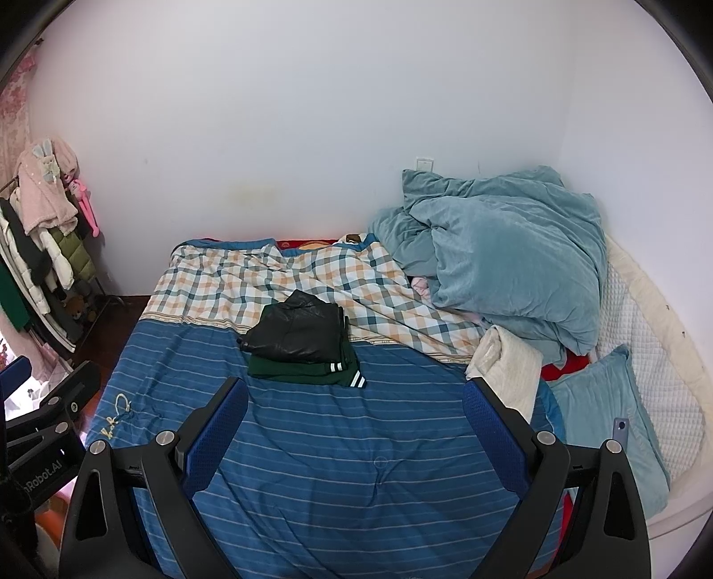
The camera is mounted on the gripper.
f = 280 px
Query: How far does the black jacket at (297, 332) lie from the point of view of this shot in cm?
Result: 91.0cm from the camera.
Query: I'd like the distance from the camera to the folded dark green garment at (308, 372). Use cm.
Result: I'd say 92.1cm.
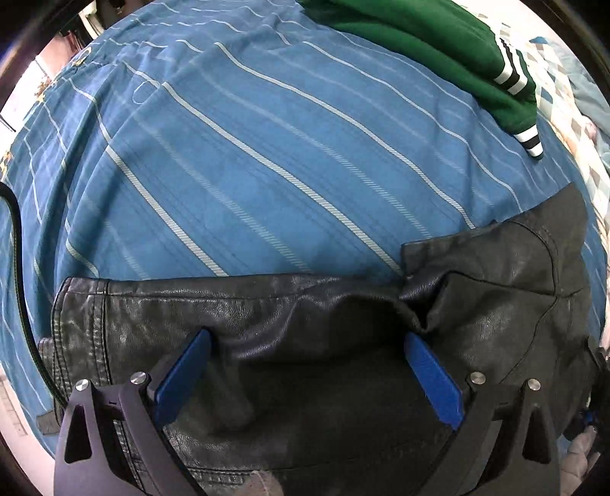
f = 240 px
Query: How far does the black leather jacket at (305, 324) lie from the point of view of this shot in cm?
Result: 10.6cm from the camera.
Query: I'd like the distance from the camera to the spot at pixel (359, 80). Use cm.
Result: I'd say 14.4cm.
